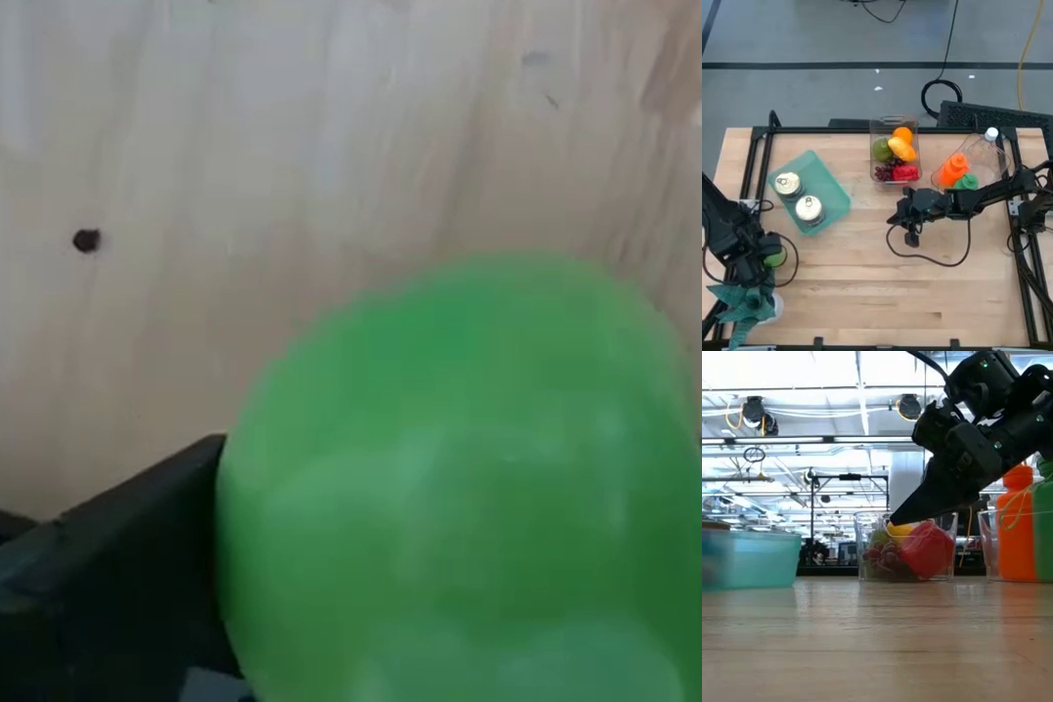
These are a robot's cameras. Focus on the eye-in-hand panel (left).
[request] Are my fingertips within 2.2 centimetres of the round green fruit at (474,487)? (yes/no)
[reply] No.
